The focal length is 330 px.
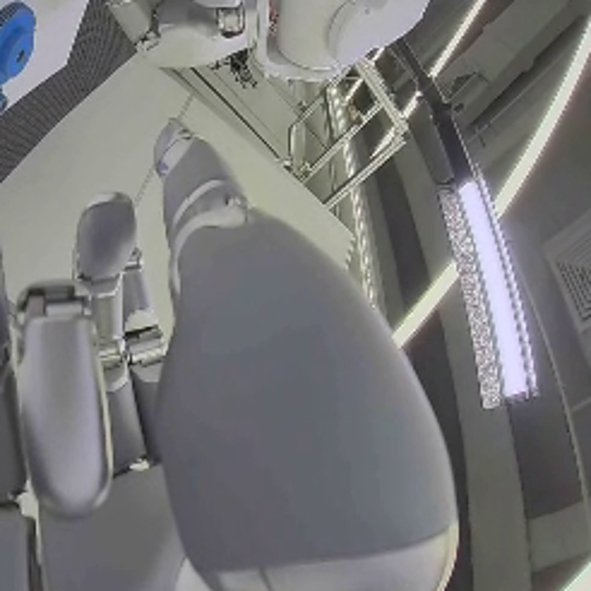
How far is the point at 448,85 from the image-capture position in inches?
142.54

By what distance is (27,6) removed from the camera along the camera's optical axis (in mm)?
155

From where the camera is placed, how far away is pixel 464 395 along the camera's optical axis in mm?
2376

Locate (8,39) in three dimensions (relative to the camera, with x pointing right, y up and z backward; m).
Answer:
(-0.211, 0.162, -0.150)

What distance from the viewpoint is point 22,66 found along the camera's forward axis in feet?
0.59

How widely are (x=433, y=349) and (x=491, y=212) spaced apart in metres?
2.14

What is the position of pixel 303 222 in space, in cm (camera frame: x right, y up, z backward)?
(3.7, 23.2, -130.6)

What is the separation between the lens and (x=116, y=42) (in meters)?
0.45

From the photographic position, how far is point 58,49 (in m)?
0.26

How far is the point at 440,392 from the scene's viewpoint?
98.51 inches

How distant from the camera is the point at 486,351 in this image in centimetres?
62.7

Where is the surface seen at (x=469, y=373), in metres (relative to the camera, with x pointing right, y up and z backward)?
(1.337, -0.472, -2.349)

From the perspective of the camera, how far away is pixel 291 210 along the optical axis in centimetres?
127.5

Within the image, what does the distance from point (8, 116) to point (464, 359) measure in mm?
2755
